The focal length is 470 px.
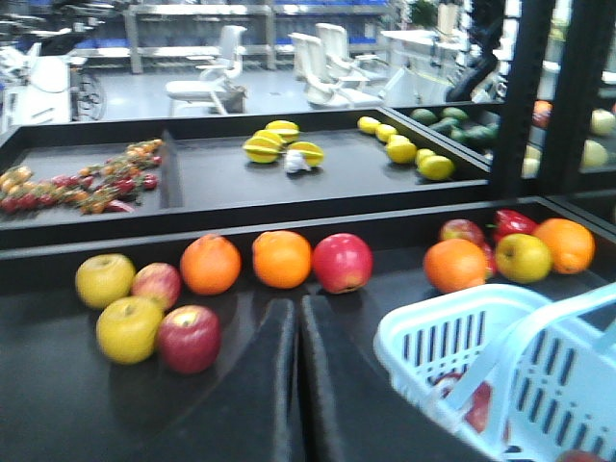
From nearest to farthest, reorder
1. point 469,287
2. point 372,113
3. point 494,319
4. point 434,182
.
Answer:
point 494,319
point 469,287
point 434,182
point 372,113

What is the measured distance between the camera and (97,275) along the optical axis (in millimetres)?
674

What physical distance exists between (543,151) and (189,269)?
745mm

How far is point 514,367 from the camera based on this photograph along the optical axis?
0.988ft

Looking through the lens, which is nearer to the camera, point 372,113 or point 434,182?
point 434,182

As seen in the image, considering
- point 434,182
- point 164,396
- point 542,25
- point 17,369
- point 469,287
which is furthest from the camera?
point 434,182

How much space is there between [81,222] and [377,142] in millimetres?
928

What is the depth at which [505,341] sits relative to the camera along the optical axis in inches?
12.01

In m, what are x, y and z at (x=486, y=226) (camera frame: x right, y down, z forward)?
(0.354, 0.031, 0.891)

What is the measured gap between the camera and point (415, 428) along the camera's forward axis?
6.4 cm

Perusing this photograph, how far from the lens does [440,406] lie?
0.35 m

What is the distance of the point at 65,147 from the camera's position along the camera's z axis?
4.540 feet

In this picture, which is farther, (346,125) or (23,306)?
(346,125)

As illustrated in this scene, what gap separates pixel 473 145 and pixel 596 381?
42.04 inches

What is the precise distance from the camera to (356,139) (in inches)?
59.15

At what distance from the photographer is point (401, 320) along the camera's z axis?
0.46 m

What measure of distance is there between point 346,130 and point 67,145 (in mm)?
858

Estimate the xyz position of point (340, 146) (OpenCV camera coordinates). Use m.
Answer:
(0.132, -0.189, 1.427)

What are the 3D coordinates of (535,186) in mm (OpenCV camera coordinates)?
(507, -50, 1018)

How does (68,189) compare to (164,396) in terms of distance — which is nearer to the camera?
(164,396)

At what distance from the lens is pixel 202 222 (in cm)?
87.1

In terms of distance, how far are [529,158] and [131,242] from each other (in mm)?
965

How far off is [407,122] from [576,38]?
57.6 cm
